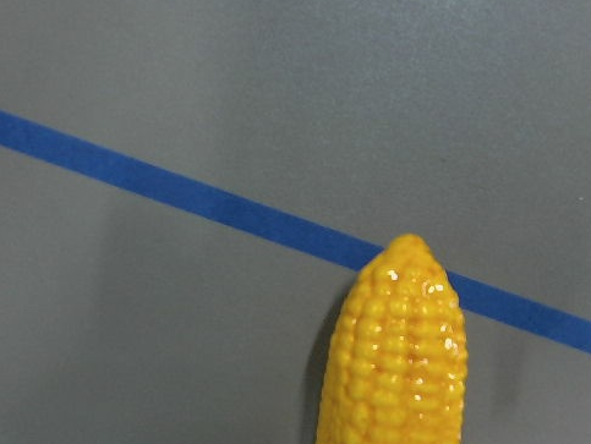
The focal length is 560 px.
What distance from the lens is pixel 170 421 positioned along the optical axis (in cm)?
17.6

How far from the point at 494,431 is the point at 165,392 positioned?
106 millimetres

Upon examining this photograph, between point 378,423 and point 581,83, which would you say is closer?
point 378,423

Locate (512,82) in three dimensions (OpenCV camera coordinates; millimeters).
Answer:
(66, -42, 172)

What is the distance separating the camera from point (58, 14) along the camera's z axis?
169 mm

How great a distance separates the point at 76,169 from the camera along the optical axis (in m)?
0.171

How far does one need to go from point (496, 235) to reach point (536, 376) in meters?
0.047

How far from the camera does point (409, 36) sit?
0.171 meters

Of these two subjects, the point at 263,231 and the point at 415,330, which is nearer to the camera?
the point at 415,330

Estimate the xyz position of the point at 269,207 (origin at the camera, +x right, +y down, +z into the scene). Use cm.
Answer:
(-0.8, -0.4, 17.2)

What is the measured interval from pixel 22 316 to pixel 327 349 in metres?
0.094

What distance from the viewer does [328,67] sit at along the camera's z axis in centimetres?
17.1

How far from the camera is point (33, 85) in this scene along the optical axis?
0.170 m

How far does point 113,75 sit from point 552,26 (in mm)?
133

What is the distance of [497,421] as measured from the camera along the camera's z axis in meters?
0.177

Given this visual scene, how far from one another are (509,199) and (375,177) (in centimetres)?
4.3

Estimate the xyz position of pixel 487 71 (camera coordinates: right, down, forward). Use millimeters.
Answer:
(58, -46, 171)

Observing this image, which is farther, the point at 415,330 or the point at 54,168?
the point at 54,168

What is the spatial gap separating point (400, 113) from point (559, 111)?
49 millimetres

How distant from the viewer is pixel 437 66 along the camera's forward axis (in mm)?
171

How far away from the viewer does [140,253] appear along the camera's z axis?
0.173 metres
